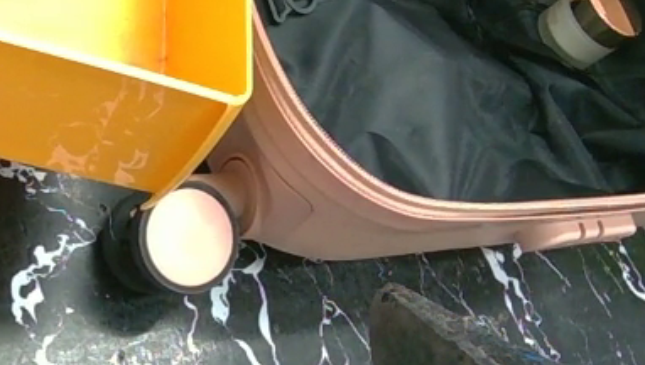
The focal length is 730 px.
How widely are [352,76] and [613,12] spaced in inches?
9.27

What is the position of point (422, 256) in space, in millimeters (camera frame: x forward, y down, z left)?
(496, 48, -62)

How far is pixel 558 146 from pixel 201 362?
336 mm

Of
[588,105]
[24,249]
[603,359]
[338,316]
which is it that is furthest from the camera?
[588,105]

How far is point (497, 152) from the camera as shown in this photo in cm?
54.6

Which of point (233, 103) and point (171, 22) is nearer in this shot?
point (233, 103)

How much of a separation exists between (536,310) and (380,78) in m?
0.190

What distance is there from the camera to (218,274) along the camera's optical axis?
34.6 cm

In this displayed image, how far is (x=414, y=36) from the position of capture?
537 mm

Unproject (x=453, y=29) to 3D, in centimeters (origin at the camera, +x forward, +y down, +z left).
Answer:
(59.7, -11.6, -9.6)

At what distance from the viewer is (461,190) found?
0.500 meters

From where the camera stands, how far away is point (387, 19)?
1.735 ft

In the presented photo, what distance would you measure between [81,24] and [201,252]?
11.8 cm

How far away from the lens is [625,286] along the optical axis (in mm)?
601

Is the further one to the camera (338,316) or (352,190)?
(338,316)

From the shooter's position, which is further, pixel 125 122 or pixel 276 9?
pixel 276 9

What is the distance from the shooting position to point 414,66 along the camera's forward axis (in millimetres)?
523

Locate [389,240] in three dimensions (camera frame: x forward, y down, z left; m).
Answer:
(0.369, 0.029, -0.031)

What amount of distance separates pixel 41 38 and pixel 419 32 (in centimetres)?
31.9

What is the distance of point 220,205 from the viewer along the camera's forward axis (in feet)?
1.157

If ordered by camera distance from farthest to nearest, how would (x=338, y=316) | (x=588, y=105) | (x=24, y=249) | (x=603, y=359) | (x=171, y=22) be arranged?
(x=588, y=105)
(x=603, y=359)
(x=338, y=316)
(x=24, y=249)
(x=171, y=22)

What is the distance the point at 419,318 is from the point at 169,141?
0.140 metres

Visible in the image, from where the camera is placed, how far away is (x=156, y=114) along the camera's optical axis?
23.2 cm
